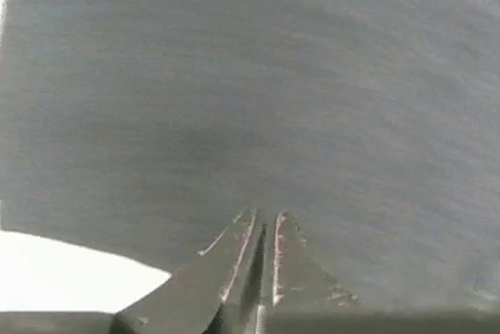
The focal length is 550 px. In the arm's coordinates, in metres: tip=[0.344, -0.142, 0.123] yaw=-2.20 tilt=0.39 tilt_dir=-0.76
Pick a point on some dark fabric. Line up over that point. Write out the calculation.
Dark fabric: at (242, 29)
Going straight down, the gripper lands at: (263, 76)
Error right in the image ≈ -0.009 m
Error up in the image ≈ 0.022 m
Image right, in the arm's axes = (cos(yaw), sin(yaw)) = (cos(-2.20), sin(-2.20)) = (-0.589, -0.808)
Image up, in the arm's axes = (-sin(yaw), cos(yaw)) = (0.808, -0.589)
Move = error right × image right + error up × image up = -0.009 × (-0.589, -0.808) + 0.022 × (0.808, -0.589) = (0.023, -0.006) m
Target = tip + move = (0.344, -0.142) + (0.023, -0.006) = (0.367, -0.148) m
Distance to move = √(0.023² + (-0.006)²) = 0.024 m
Lined up before the move (within 0.02 m)? 0.024 ≥ 0.02, so no
